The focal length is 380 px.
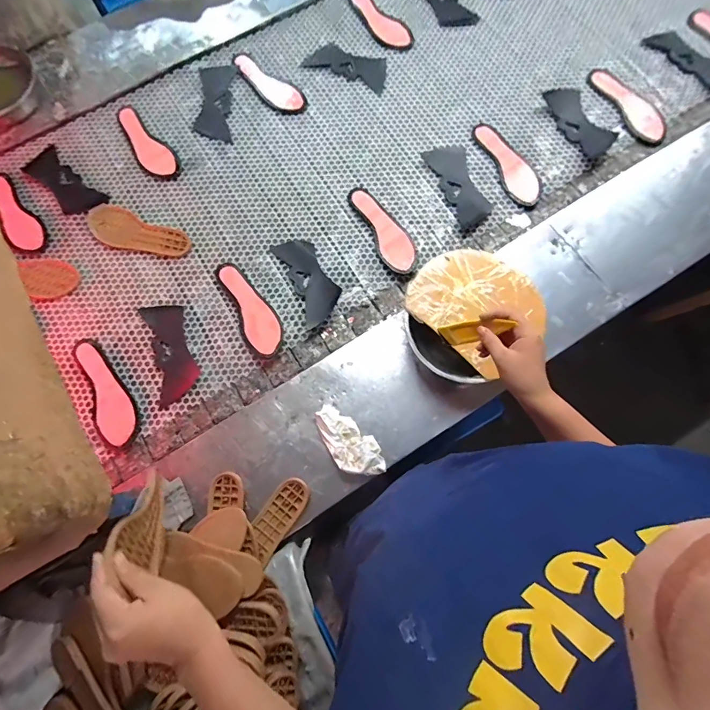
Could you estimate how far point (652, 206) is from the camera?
0.80 m

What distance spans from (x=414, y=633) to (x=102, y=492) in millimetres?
541

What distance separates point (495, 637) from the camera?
0.655 ft

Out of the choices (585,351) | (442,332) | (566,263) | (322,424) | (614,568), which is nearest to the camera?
(614,568)

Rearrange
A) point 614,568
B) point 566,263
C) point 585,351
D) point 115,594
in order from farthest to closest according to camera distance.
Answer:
point 585,351 → point 566,263 → point 115,594 → point 614,568

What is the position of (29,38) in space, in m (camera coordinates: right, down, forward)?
(-0.766, -0.745, 0.909)

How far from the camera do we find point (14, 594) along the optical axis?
58.1 cm

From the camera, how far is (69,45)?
957 millimetres

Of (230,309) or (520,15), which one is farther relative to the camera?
(520,15)

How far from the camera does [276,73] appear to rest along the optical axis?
0.96 m

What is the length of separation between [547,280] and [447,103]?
0.51 m

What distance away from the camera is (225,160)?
2.940 feet

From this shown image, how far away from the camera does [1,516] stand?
412mm

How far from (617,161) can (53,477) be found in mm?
1225

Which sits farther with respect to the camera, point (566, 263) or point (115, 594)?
point (566, 263)

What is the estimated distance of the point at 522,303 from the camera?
68.3 cm

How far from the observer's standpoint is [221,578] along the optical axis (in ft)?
1.88

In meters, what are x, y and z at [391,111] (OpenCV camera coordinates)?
(0.088, -0.584, 0.927)

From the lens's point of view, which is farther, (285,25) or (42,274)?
(285,25)

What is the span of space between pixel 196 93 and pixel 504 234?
0.81 meters

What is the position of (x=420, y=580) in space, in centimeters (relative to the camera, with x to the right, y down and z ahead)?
(4.3, 14.8, 25.0)

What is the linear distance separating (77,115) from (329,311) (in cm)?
78.2

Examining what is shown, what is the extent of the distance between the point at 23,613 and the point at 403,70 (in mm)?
1325
